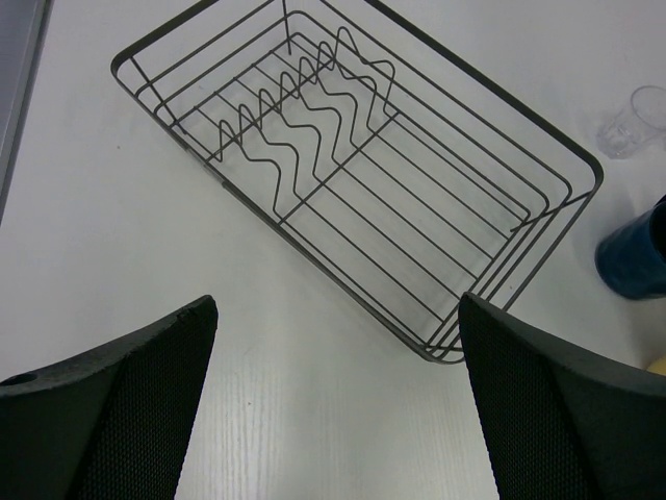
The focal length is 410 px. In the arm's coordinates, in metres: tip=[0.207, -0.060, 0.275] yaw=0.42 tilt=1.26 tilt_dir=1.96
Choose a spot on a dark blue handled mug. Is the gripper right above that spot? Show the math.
Dark blue handled mug: pixel (630, 257)
Where the gripper would land: (313, 371)
Gap right in the picture ~ 0.320 m
Gap up in the picture ~ 0.108 m
Picture right, in the arm's axes = (cos(yaw), sin(yaw)) = (cos(0.42), sin(0.42)) = (0.913, 0.408)
Picture up, in the arm's axes = (-sin(yaw), cos(yaw)) = (-0.408, 0.913)
Move = gap right * picture right + gap up * picture up = 0.320 * (0.913, 0.408) + 0.108 * (-0.408, 0.913) = (0.248, 0.229) m
New position = tip + move = (0.207, -0.060) + (0.248, 0.229) = (0.455, 0.169) m
Distance to move = sqrt(0.248**2 + 0.229**2) = 0.338 m
Lined up (within 0.02 m)? 0.338 >= 0.02, so no
